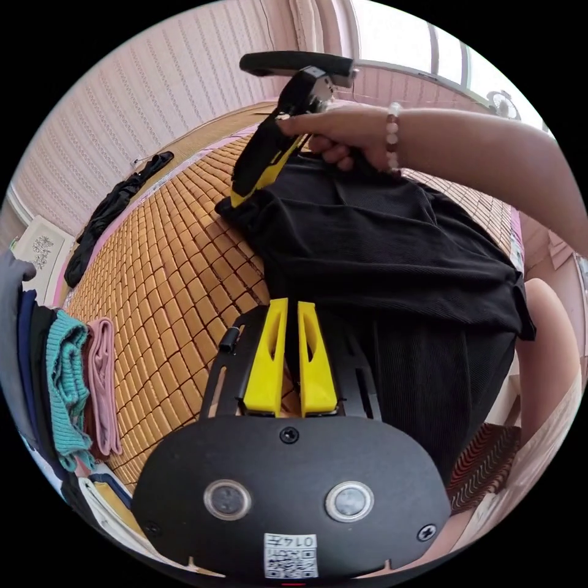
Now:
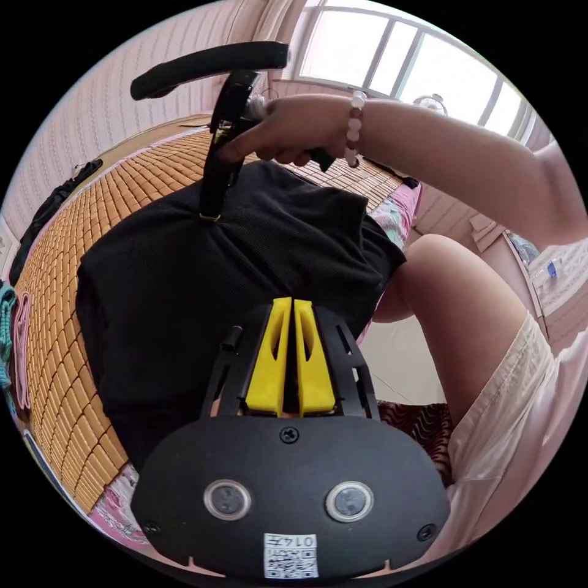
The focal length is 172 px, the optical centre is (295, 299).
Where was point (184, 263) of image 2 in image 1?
[433, 335]
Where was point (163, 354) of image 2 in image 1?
[421, 424]
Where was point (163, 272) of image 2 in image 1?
[415, 345]
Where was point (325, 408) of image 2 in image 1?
on the gripper
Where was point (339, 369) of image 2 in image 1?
on the gripper
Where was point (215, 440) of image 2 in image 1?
on the gripper
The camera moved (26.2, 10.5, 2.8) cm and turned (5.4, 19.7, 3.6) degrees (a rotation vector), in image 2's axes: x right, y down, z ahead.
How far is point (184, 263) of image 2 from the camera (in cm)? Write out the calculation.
In image 1: (433, 335)
Lens distortion: too large to triangulate
Depth by eye: about 19.9 cm
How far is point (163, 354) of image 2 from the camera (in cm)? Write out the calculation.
In image 1: (421, 424)
Lens distortion: too large to triangulate
Depth by eye: about 15.3 cm
